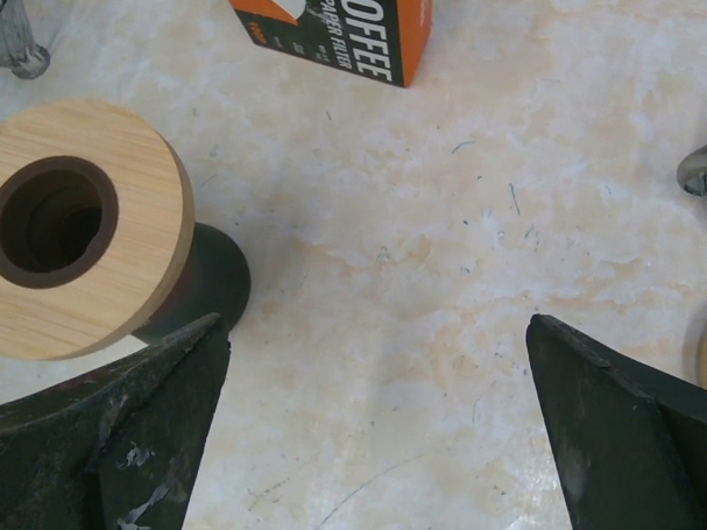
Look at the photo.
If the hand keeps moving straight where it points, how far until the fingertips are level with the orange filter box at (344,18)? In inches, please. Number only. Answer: 9.6
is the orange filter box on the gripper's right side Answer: no
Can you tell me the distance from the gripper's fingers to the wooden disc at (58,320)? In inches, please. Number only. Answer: 5.8
